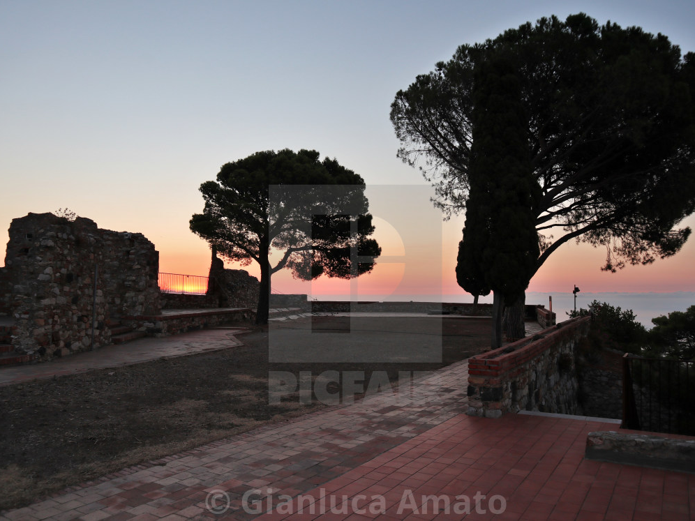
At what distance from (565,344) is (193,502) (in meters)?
10.5

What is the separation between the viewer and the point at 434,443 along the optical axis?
197 inches

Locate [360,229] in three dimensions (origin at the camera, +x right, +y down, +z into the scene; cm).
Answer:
(66, -155, 2291)

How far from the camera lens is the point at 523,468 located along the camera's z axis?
14.0 feet

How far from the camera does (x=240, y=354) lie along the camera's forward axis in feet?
40.2

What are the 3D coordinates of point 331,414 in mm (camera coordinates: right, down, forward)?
(-218, 2157, 6337)

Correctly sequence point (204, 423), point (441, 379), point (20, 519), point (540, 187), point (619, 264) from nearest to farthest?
1. point (20, 519)
2. point (204, 423)
3. point (441, 379)
4. point (540, 187)
5. point (619, 264)

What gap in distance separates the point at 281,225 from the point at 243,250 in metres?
2.28

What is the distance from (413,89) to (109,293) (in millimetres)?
12777

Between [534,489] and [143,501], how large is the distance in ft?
10.4

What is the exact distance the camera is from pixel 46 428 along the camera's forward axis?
219 inches

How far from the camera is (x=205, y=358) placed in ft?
37.8

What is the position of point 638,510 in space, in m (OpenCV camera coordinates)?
(2.21, 1.90, 3.40)

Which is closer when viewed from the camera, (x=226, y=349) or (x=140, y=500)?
(x=140, y=500)

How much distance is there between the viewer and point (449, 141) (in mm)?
16620

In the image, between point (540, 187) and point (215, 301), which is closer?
point (540, 187)

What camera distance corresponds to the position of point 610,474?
4.12 metres

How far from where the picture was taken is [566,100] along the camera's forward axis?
45.0 feet

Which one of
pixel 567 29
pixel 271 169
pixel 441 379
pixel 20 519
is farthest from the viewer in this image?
pixel 271 169

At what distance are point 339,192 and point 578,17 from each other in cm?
1191

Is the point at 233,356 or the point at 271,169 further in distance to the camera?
the point at 271,169

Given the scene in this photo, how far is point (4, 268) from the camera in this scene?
45.7 ft

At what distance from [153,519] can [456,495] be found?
2.31 m
